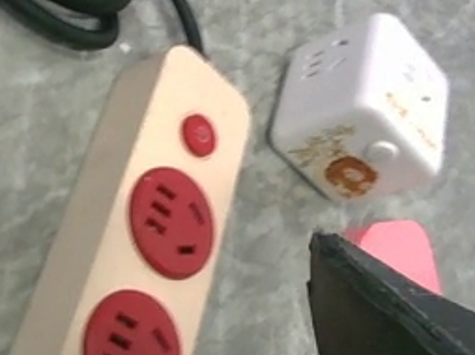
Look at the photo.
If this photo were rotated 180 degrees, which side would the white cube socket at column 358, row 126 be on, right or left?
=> Left
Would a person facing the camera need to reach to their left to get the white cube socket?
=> Yes
